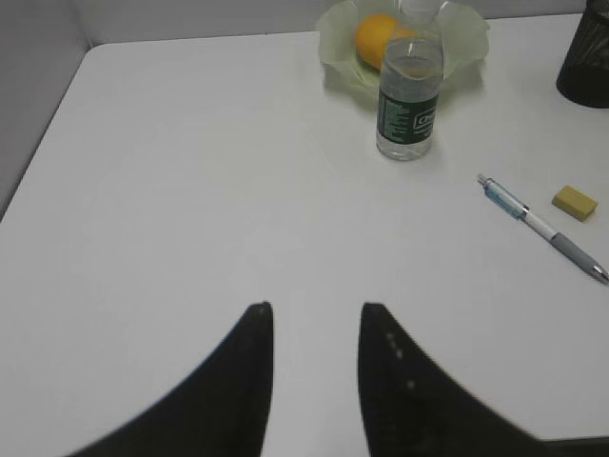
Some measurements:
In its own frame, the gripper should go toward the bottle at (407,105) by 9.4 cm to the right and 0.7 cm up.
The fingertips would come level with the bottle at (407,105) after a forward move of 35.3 cm.
